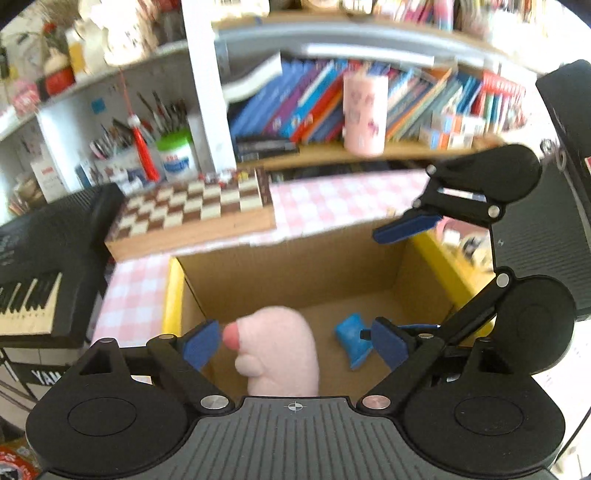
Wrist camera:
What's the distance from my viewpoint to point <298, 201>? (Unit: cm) 48.0 centimetres.
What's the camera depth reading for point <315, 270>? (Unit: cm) 27.3 centimetres.
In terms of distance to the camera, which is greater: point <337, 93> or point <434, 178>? Point <337, 93>.
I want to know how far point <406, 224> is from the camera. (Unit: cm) 18.5 centimetres.
